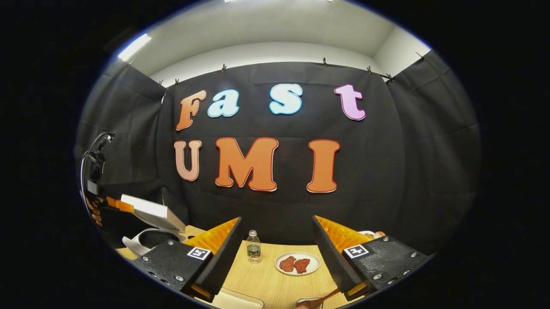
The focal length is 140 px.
At what distance from the camera does point (340, 151) appear? [m] Tell me briefly.
Roughly 0.649 meters from the viewpoint.
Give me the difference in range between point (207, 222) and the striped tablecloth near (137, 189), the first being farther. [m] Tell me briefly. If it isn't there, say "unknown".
unknown
small bottle visible? (Y/N)
Y
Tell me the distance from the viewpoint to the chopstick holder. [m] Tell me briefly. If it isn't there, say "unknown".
unknown
Would point (305, 117) be more than 0.3 meters from the camera in this shot? (Y/N)
Y
